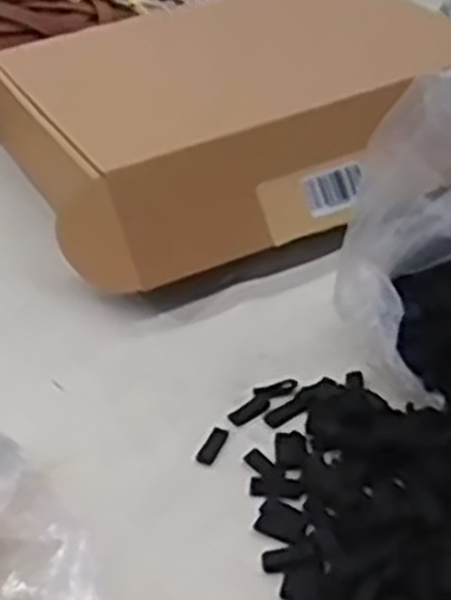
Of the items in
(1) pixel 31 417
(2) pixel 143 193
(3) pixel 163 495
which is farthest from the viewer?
(2) pixel 143 193

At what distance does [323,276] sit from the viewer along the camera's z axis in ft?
1.962

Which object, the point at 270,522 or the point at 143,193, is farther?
the point at 143,193

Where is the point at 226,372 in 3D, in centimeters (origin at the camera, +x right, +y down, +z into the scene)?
(0.1, 4.5, 57.1)

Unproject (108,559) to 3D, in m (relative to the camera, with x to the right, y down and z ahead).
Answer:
(-0.058, 0.129, 0.446)

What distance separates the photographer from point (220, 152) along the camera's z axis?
627 mm

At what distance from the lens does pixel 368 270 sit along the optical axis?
0.561 metres

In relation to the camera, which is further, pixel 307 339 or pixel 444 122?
pixel 307 339

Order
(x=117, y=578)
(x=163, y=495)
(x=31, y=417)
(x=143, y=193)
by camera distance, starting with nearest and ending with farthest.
(x=117, y=578) → (x=163, y=495) → (x=31, y=417) → (x=143, y=193)

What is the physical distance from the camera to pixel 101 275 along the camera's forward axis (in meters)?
0.632

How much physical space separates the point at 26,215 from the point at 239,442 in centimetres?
32.0

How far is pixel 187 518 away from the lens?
0.473 meters

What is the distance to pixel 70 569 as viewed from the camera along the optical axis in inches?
16.97

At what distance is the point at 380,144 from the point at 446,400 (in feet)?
0.508

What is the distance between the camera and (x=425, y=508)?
44.2cm

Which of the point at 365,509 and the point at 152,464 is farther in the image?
the point at 152,464

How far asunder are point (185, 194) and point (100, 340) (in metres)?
0.115

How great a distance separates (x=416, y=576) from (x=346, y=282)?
21.2 centimetres

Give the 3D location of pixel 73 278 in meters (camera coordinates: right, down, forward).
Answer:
(-0.109, -0.015, 0.648)

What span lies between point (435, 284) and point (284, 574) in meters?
0.221

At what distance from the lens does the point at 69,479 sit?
0.489m

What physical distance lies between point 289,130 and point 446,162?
0.128 meters

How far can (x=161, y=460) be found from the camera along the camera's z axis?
1.671 feet
